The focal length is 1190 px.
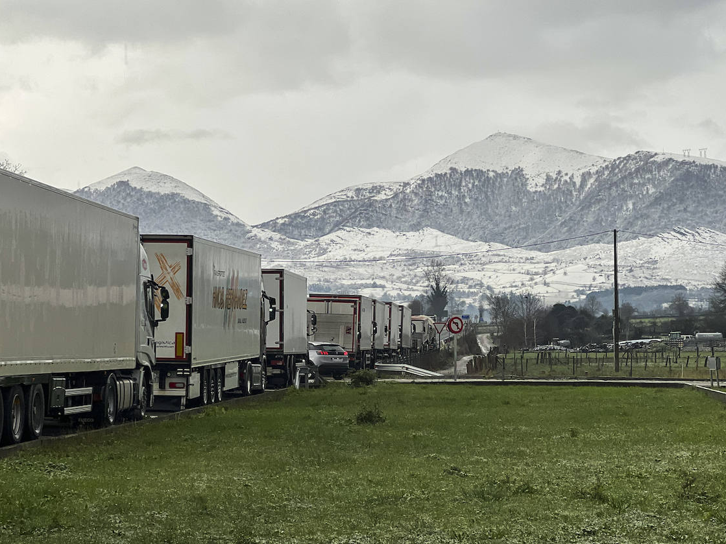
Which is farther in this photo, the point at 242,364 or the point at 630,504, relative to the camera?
the point at 242,364

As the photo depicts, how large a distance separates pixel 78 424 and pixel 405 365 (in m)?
45.0

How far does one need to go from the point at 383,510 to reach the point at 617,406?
19.6 m

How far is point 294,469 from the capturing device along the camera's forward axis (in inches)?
583

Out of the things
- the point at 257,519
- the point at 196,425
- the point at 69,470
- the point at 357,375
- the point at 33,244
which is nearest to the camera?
the point at 257,519

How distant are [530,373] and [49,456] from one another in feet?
176

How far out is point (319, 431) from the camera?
2088 centimetres

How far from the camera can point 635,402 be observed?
105 feet

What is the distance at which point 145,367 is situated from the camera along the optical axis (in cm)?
2539

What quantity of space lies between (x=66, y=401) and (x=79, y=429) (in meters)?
1.62

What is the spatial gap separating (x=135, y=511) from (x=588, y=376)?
4996cm

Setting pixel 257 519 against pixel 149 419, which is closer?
pixel 257 519

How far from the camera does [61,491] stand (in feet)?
39.4

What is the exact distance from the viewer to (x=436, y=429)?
71.7 feet

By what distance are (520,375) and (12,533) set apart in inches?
2066

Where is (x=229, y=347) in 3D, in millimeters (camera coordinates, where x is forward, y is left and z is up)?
(31530, 3531, -2015)

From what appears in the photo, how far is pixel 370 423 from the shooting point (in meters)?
23.1

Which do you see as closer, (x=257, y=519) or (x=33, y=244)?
(x=257, y=519)

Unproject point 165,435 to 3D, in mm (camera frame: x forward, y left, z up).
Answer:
(19595, 3267, -2700)

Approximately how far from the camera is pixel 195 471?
14.4 metres

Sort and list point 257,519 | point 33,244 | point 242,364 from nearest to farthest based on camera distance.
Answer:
point 257,519, point 33,244, point 242,364

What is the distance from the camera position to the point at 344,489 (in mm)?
12928

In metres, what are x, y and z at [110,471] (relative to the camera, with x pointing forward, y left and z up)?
(14.25, 3.03, -2.39)
